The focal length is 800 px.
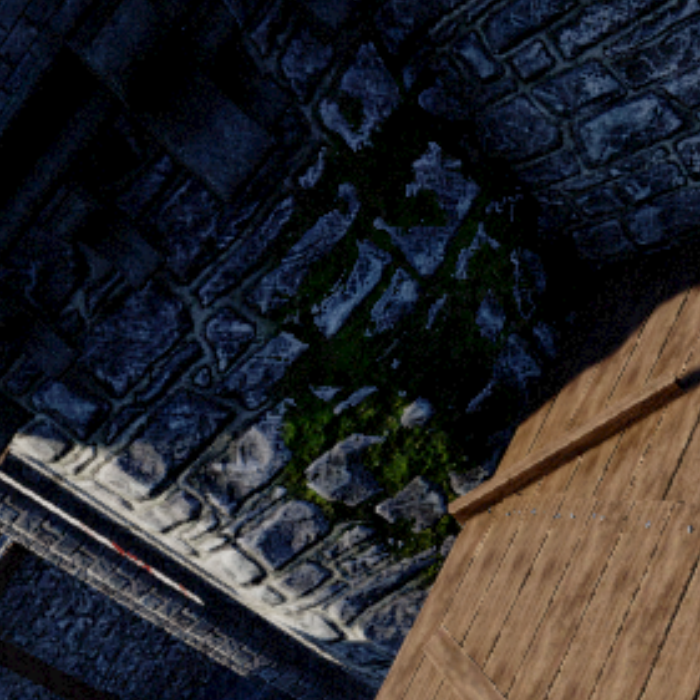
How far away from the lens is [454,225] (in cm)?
702

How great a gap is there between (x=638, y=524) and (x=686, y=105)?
298cm

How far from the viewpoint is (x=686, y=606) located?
4.66m

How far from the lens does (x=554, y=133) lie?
274 inches

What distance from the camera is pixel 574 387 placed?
6888 millimetres

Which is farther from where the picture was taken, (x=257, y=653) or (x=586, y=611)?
(x=257, y=653)

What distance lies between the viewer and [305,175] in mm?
6235

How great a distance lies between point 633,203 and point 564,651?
3.85 meters

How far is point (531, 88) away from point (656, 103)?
3.07ft

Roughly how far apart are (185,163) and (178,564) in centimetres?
511

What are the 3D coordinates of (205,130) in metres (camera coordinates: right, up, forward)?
(-0.95, 1.34, 5.50)

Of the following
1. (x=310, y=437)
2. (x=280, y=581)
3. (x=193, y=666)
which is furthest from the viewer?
(x=193, y=666)

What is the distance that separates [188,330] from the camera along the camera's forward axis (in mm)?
6361

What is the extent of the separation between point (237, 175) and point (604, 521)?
344 centimetres

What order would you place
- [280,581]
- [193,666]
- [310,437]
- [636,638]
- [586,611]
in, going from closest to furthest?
[636,638]
[586,611]
[310,437]
[280,581]
[193,666]

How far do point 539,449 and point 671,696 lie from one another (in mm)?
2381

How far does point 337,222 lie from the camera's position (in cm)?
635

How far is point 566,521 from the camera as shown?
19.1ft

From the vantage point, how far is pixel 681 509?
5.20 meters

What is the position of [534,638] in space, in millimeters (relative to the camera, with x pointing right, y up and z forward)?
(1272, -2009, 5281)

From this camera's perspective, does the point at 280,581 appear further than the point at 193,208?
Yes

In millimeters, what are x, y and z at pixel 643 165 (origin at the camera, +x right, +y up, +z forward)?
(2268, 1339, 6759)

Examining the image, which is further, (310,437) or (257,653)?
(257,653)
